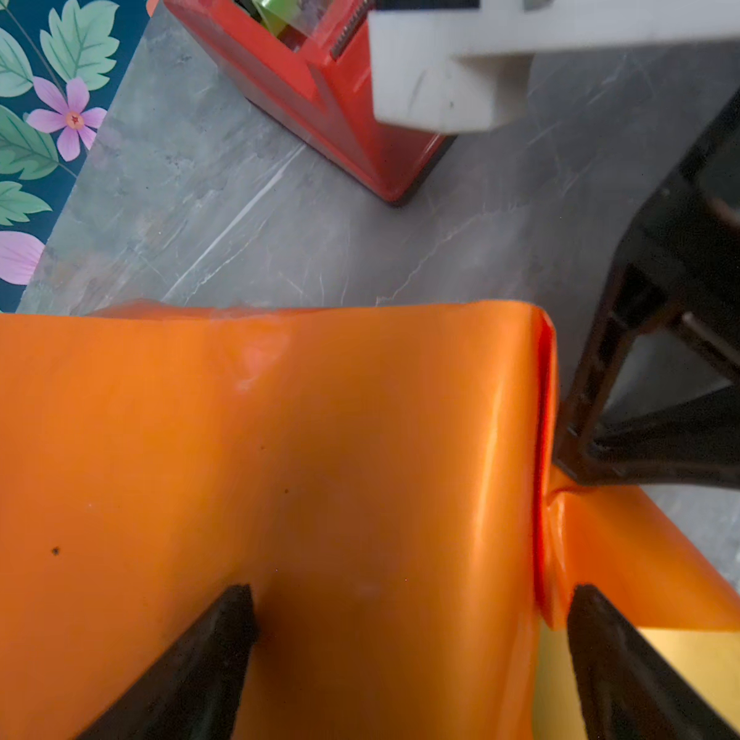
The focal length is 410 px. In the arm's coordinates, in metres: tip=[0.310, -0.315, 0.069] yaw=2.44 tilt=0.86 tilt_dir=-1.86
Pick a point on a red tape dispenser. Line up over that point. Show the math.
Red tape dispenser: pixel (335, 84)
Going straight down, the gripper lands at: (420, 606)
Offset right in the picture ≈ -0.028 m
Offset up in the picture ≈ 0.154 m
Picture right, in the arm's axes = (cos(yaw), sin(yaw)) = (cos(2.44), sin(2.44)) = (-0.764, 0.645)
Picture up, in the arm's axes = (-sin(yaw), cos(yaw)) = (-0.645, -0.764)
Move = offset right · picture right + offset up · picture up = -0.028 · (-0.764, 0.645) + 0.154 · (-0.645, -0.764) = (-0.078, -0.136) m
Goal = tip + move = (0.310, -0.315) + (-0.078, -0.136) = (0.232, -0.451) m
Length of the move = √((-0.078)² + (-0.136)²) = 0.157 m
Lined up before the move (within 0.02 m)? 0.157 ≥ 0.02, so no
